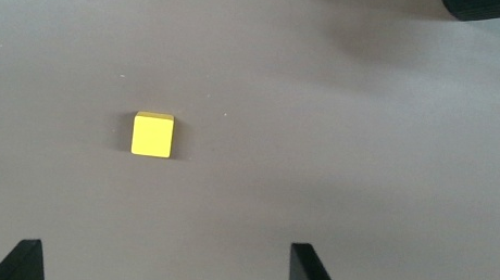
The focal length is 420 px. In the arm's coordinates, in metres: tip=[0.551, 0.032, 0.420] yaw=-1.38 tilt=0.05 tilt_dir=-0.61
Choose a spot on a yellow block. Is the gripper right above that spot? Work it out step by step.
Yellow block: pixel (153, 128)
Going straight down, the gripper lands at: (176, 119)
Gap right in the image ≈ -0.028 m
Gap up in the image ≈ -0.004 m
Image right, in the arm's axes = (cos(yaw), sin(yaw)) = (cos(-1.38), sin(-1.38)) = (0.190, -0.982)
Image up, in the arm's axes = (-sin(yaw), cos(yaw)) = (0.982, 0.190)
Move = gap right × image right + gap up × image up = -0.028 × (0.190, -0.982) + (-0.004) × (0.982, 0.190) = (-0.009, 0.027) m
Goal = tip + move = (0.551, 0.032) + (-0.009, 0.027) = (0.542, 0.059) m
Distance to move = √((-0.009)² + 0.027²) = 0.028 m
Lined up (within 0.02 m)? 0.028 ≥ 0.02, so no
